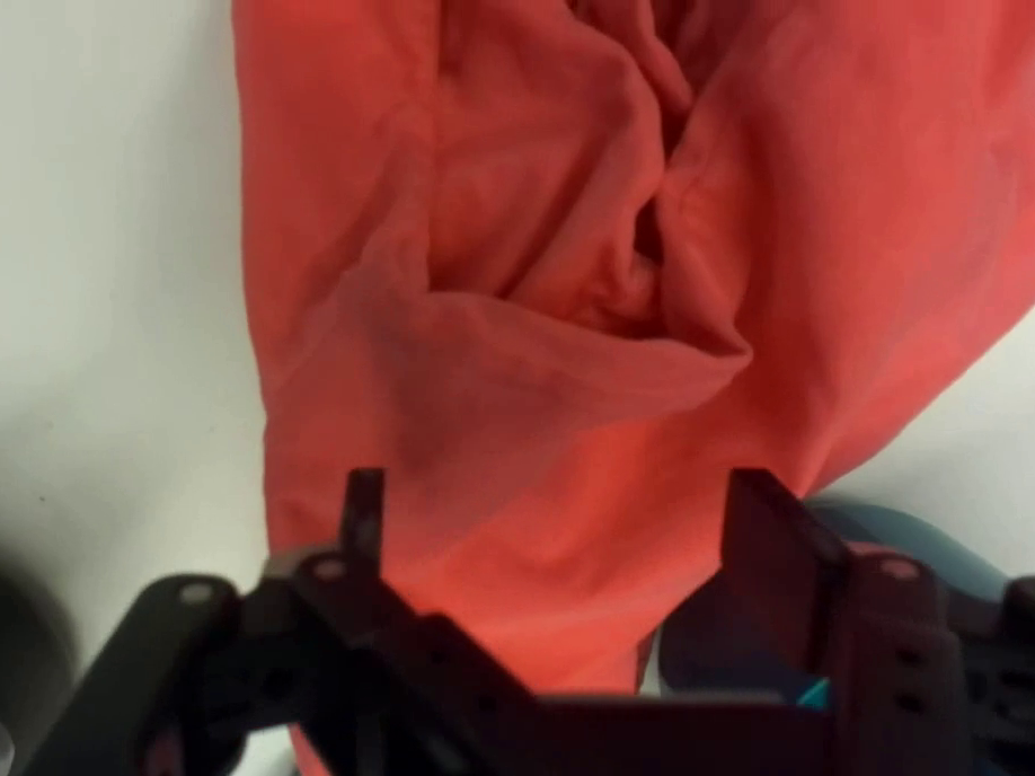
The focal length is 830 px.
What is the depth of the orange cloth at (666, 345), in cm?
20.4
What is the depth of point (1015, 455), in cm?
26.8
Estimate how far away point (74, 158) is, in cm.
23.7
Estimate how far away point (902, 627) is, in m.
0.100
